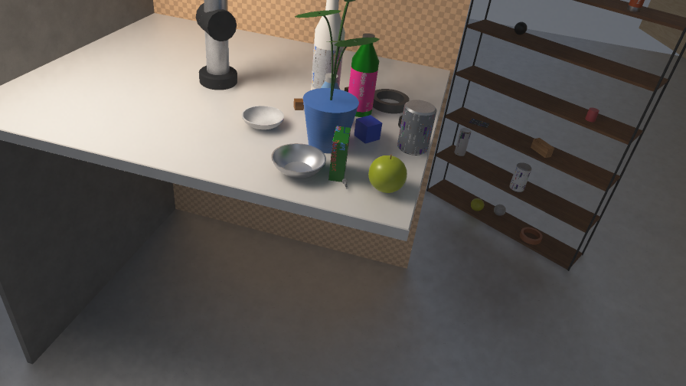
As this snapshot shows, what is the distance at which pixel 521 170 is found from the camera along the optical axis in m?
2.272

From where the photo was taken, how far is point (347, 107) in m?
1.125

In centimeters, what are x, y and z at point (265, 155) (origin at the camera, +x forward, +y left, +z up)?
(114.5, 17.2, 8.4)

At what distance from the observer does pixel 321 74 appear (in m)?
1.332

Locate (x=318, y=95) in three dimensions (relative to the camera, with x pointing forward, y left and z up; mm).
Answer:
(1161, 56, 219)

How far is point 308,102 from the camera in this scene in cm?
112.7

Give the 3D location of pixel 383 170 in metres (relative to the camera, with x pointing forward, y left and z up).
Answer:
(1.028, -0.080, 0.045)

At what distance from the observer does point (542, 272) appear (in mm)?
2248

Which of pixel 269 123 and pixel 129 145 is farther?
pixel 269 123

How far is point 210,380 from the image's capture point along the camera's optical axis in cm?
166.0

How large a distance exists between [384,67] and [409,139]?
0.529 meters

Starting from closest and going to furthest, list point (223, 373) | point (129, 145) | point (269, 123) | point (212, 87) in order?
point (129, 145) < point (269, 123) < point (212, 87) < point (223, 373)

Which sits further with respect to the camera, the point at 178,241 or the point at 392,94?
the point at 178,241

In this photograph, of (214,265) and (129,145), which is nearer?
(129,145)

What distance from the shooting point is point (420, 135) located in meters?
1.177

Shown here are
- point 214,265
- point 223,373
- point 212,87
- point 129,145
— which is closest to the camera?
point 129,145

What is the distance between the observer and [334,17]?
1.264 metres

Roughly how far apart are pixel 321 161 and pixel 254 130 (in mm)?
224

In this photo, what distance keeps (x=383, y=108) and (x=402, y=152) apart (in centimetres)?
20.3

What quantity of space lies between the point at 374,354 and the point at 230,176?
1.013 m

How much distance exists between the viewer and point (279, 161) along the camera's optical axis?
3.623 feet

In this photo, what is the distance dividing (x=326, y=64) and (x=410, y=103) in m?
0.268

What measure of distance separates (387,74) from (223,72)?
19.76 inches
